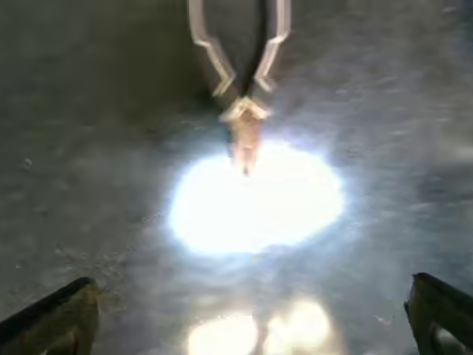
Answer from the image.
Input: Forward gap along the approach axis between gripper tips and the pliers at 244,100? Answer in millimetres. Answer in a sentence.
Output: The remaining forward travel before the fingers are even with the pliers at 244,100 is 135 millimetres.
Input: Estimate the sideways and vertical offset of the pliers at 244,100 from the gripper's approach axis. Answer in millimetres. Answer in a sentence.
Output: Move the gripper 9 millimetres to the left and 28 millimetres up.
